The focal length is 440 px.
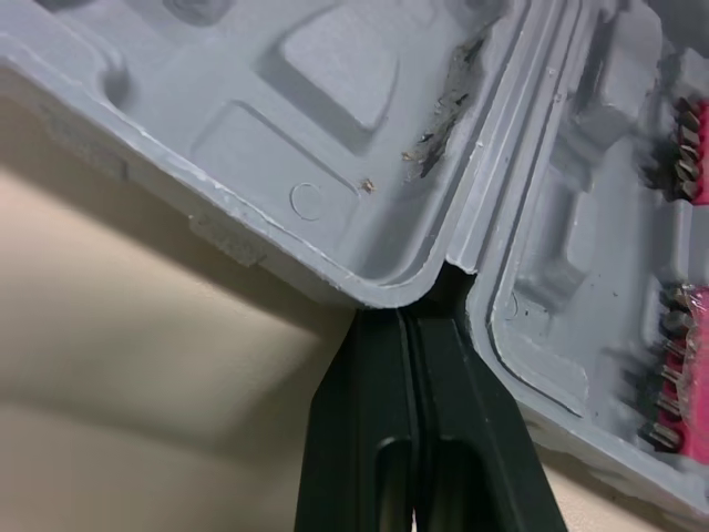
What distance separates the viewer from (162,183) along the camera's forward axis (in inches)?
2.68

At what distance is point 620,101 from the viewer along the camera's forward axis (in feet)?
0.43

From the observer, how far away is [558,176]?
5.00 inches

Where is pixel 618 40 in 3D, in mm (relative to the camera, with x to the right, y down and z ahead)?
(84, -72, 139)

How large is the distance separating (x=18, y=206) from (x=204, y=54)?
0.143 feet

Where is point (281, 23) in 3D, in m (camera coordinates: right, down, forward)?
(-0.017, -0.054, 0.097)

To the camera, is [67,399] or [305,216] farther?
[305,216]

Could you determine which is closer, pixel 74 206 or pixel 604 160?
pixel 74 206

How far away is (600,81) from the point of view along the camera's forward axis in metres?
0.13

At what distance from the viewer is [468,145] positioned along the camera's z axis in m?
0.09

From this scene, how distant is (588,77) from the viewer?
5.23 inches

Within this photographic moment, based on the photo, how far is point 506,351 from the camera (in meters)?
0.08

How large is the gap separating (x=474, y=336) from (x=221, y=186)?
51mm

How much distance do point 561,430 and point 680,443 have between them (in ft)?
0.15

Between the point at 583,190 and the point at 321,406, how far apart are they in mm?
105

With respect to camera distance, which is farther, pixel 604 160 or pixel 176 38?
pixel 604 160

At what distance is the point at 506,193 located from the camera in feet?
0.31

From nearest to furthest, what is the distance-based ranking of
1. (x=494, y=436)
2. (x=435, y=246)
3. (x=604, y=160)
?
(x=494, y=436)
(x=435, y=246)
(x=604, y=160)

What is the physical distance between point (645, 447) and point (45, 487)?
0.13 m

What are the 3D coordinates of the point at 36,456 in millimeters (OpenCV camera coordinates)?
(-49, 29, 66)

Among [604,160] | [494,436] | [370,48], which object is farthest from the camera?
[604,160]

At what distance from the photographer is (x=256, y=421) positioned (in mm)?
82
